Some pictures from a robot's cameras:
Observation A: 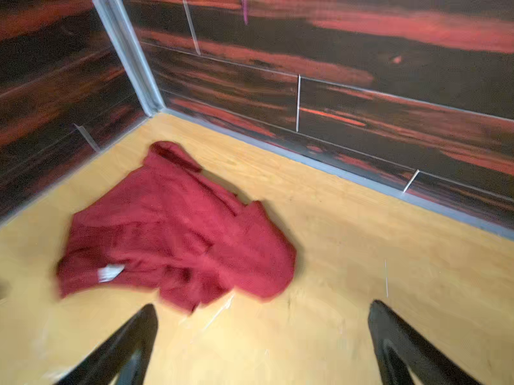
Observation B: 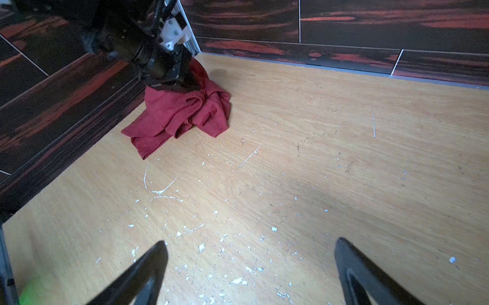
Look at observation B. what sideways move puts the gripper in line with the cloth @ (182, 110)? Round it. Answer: Left 6 inches
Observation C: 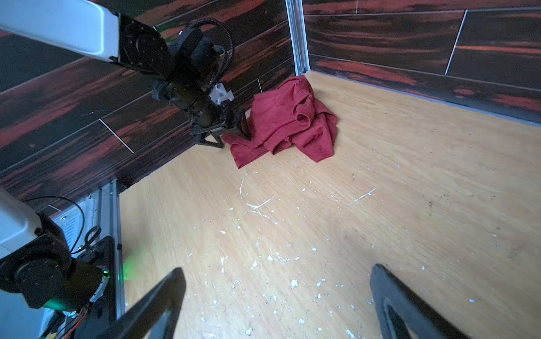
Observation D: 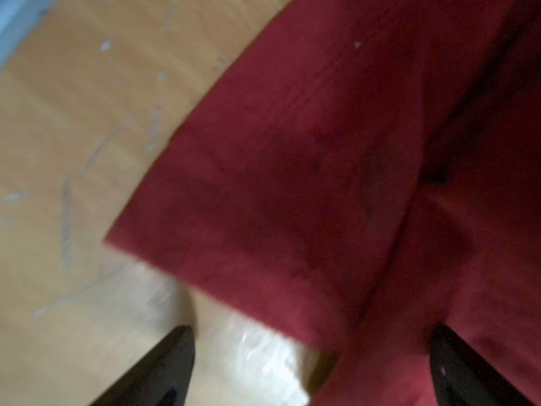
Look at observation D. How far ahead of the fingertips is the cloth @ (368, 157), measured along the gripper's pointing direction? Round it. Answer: 1 inch
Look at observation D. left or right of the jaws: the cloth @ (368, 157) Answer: Right
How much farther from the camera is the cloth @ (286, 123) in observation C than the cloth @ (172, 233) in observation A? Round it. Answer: 3 inches
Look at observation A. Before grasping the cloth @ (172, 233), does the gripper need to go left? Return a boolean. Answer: True
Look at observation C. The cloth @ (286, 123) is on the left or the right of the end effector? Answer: Right
